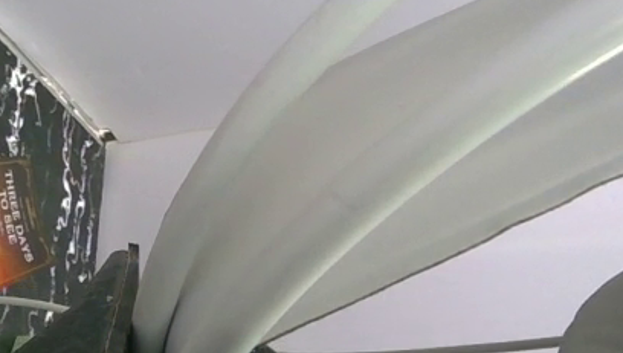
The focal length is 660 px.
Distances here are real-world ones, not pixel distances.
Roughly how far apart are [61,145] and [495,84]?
89.1cm

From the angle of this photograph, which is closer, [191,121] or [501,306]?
[501,306]

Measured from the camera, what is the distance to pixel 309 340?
86.5 centimetres

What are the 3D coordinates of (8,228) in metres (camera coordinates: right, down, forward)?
(-0.350, 0.060, 0.715)

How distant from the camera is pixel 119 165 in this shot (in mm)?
1058

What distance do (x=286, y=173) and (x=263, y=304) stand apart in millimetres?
24

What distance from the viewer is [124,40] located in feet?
2.800

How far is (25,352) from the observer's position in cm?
8.6

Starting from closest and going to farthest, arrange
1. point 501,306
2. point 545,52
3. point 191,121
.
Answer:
point 545,52 → point 501,306 → point 191,121

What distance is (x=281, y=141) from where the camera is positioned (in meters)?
0.103

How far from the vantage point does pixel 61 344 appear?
8.9 cm

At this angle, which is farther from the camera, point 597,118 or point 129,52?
point 129,52

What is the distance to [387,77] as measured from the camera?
0.340ft

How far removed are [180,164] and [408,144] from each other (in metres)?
0.991

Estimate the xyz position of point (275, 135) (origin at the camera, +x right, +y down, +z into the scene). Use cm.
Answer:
(-0.6, -0.6, 10.3)

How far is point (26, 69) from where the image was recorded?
2.699ft

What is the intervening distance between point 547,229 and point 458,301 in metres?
0.143

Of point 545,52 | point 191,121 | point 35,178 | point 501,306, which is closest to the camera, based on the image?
point 545,52

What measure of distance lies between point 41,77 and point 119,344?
0.859m

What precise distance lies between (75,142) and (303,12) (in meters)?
0.377

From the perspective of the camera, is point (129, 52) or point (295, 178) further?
point (129, 52)

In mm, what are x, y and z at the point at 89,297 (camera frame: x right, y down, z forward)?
(-39, 22, 112)

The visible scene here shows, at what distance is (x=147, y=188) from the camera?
1.033 m
